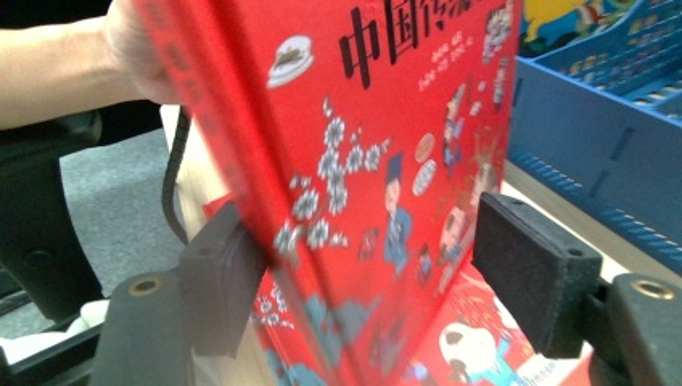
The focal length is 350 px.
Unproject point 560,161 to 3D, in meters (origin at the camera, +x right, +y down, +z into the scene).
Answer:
(0.167, -0.024, 0.263)

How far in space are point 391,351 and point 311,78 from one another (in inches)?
4.94

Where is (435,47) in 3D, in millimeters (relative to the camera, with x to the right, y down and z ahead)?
(33, -51, 121)

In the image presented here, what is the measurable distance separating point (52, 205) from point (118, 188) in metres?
1.198

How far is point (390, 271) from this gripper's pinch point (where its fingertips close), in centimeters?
3.3

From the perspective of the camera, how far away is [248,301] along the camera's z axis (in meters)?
0.078

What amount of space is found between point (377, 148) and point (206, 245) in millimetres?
60

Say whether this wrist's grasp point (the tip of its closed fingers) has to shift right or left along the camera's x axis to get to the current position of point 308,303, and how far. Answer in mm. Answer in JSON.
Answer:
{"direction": "left", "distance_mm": 18}

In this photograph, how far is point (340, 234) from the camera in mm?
105

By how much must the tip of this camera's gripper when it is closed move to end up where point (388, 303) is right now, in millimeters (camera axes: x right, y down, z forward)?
(11, 36, 28)

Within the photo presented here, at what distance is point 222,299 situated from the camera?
6.7cm

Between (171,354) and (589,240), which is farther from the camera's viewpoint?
(589,240)

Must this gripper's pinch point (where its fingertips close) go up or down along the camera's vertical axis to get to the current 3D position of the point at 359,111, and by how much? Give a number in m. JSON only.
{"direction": "up", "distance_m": 0.031}

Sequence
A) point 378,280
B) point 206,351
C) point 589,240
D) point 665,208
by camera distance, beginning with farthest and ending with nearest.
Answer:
point 589,240
point 665,208
point 378,280
point 206,351

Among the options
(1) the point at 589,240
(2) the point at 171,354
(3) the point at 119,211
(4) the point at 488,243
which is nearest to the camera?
(2) the point at 171,354

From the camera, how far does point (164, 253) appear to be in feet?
3.717

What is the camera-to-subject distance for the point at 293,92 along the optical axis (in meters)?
0.079

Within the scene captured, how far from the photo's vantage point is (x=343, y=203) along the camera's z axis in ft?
0.337

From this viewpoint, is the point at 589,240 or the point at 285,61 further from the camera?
the point at 589,240

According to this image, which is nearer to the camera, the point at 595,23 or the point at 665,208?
the point at 665,208

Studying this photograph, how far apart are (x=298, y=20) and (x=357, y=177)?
0.152ft

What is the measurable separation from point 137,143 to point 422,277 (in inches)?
69.53

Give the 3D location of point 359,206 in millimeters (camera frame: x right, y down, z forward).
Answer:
(6, 4, 109)

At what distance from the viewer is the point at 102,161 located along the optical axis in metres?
1.544

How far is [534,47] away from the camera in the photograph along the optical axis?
1.108ft

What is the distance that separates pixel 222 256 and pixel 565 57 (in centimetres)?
31.2

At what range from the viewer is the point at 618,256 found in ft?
0.767
